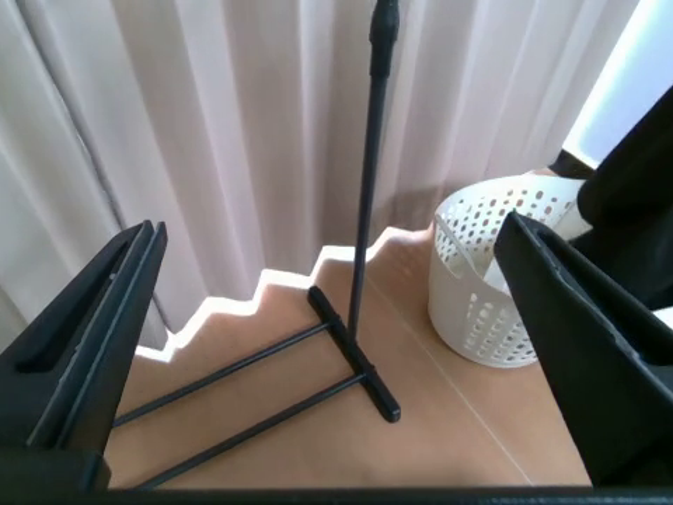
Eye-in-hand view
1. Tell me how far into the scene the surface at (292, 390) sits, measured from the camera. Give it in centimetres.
110.8
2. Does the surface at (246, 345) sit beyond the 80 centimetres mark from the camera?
Yes.
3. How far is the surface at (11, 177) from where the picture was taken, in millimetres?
678
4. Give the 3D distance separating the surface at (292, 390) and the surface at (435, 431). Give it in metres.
0.341
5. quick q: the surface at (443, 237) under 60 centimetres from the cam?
No.
